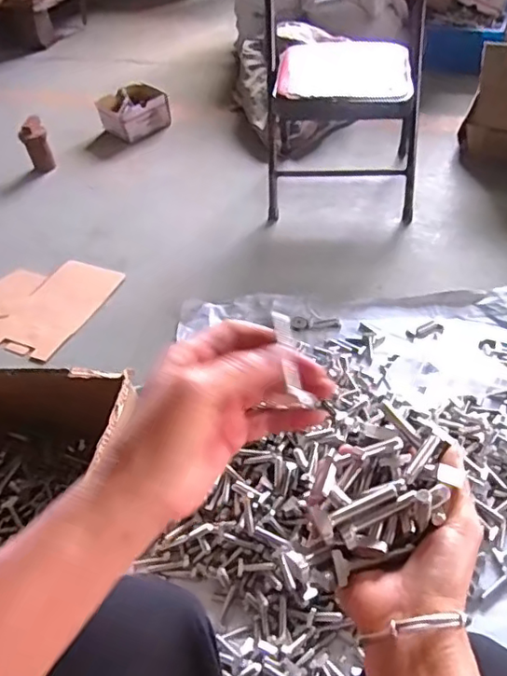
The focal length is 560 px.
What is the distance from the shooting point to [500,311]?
3.288 ft

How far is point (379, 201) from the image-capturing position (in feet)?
4.34

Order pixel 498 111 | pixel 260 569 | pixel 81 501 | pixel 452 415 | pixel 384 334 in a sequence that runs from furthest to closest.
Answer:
pixel 498 111 > pixel 384 334 > pixel 452 415 > pixel 260 569 > pixel 81 501

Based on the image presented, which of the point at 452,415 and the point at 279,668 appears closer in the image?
the point at 279,668

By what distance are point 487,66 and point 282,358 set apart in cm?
127.6

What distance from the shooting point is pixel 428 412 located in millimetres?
820

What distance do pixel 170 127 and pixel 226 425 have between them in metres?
1.60

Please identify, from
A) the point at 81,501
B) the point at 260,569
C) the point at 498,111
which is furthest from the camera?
the point at 498,111

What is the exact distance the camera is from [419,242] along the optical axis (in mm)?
1204

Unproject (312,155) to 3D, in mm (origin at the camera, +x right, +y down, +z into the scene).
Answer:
(163, -489, 1524)

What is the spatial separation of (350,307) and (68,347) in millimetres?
552

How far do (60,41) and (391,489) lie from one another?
2707mm

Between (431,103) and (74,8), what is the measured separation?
170.0cm

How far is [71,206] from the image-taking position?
152.3 cm

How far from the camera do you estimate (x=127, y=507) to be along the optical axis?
0.903 feet

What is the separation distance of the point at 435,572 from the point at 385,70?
3.780 ft

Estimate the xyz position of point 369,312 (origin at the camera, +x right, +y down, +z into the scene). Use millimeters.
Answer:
(222, -47, 1058)

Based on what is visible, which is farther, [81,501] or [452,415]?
[452,415]

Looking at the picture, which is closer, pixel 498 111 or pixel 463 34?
pixel 498 111

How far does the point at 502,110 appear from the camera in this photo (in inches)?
52.14

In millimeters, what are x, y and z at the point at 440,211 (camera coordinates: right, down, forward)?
(431, -290, 1271)

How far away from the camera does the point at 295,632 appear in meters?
0.66

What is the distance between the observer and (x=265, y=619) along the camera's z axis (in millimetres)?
669
